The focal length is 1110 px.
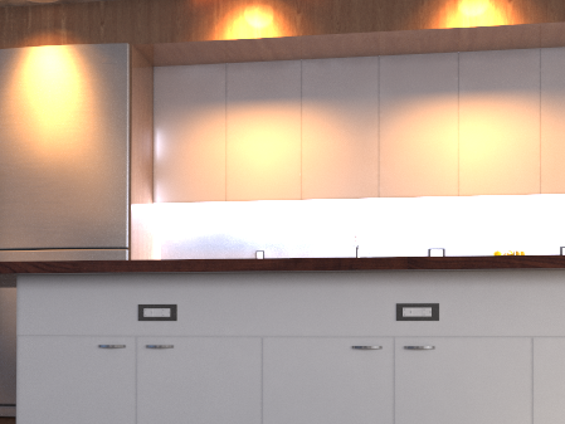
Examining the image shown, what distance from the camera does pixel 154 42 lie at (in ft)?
22.4

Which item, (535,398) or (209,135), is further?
(209,135)

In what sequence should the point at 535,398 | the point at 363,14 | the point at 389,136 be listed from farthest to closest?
the point at 389,136, the point at 363,14, the point at 535,398

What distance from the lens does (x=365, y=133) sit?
7.16 m

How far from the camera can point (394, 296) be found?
438cm

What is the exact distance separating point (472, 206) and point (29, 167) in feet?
9.19

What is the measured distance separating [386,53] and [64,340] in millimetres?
3396

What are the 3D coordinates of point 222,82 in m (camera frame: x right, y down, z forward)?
(-0.40, -0.83, 7.31)

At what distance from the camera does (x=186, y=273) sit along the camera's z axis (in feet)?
14.7

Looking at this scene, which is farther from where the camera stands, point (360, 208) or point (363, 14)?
point (360, 208)

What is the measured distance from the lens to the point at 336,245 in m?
7.34

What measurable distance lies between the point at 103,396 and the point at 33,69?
2977mm

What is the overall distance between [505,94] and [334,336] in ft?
10.4

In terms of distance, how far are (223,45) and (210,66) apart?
17.3 inches

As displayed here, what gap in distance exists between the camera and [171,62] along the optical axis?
7.27m

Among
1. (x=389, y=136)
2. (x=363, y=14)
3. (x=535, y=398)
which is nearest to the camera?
(x=535, y=398)

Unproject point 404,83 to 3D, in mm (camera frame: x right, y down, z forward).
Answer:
(753, -793, 7163)

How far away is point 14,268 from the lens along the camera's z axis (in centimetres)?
446

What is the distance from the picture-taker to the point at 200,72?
7335 mm

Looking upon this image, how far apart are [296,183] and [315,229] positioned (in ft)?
1.23

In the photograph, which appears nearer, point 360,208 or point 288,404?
point 288,404

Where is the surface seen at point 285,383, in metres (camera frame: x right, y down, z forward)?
(0.01, 0.68, 4.39)

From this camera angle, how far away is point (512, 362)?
4292 mm
